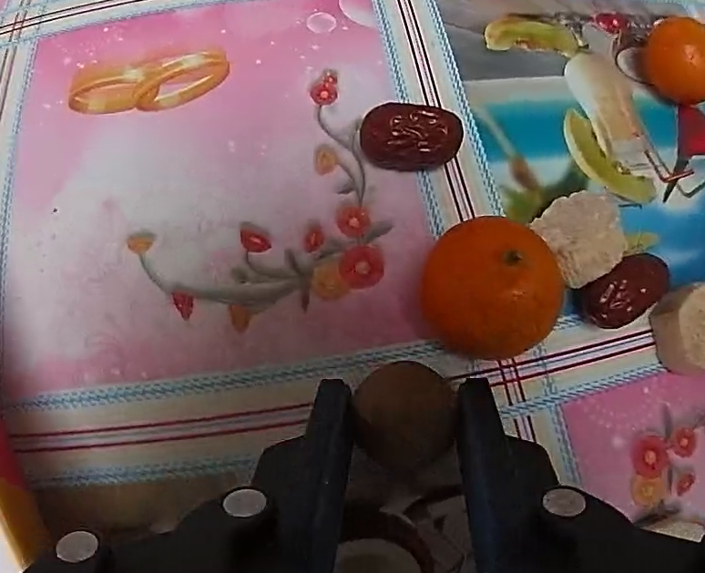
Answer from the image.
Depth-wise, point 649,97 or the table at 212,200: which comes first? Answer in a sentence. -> Pretty sure it's the table at 212,200.
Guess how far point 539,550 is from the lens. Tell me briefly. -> 7.1cm.
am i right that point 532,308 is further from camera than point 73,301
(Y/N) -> N
